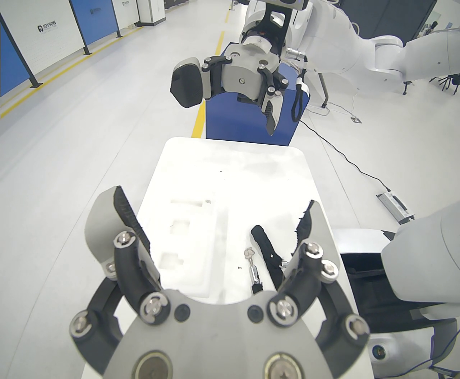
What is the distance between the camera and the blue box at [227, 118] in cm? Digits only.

75.4

